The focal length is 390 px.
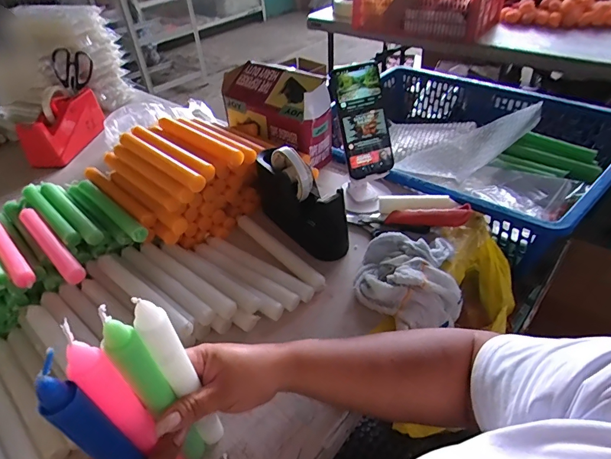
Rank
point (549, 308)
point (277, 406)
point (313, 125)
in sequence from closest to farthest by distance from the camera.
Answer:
point (277, 406) → point (313, 125) → point (549, 308)

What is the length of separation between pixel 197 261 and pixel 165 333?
0.939ft

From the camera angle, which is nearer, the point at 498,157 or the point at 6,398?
the point at 6,398

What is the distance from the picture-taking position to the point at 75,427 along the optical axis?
0.811 ft

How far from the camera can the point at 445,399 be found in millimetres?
357

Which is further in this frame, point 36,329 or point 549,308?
point 549,308

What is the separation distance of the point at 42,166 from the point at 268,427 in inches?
30.21

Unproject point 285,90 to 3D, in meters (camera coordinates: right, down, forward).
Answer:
(-0.037, -0.256, 0.730)

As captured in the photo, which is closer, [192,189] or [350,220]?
[192,189]

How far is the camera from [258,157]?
0.618m

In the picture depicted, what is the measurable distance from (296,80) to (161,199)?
0.337 meters

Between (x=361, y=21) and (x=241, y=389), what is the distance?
4.921 feet

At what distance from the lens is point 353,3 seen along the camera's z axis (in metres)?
1.465

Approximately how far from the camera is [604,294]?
863 millimetres

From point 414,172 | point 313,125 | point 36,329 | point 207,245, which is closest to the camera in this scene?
point 36,329

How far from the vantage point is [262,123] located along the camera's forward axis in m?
0.758

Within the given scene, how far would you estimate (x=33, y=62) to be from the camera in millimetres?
1024

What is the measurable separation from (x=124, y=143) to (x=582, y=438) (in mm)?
646

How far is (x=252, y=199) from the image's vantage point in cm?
66.8

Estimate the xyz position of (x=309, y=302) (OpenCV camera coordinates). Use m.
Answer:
(0.005, 0.097, 0.522)

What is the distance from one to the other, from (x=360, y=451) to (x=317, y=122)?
1.674 feet

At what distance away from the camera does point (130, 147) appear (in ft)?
2.016

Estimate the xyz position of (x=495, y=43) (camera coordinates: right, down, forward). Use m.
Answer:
(0.598, -0.585, 1.242)
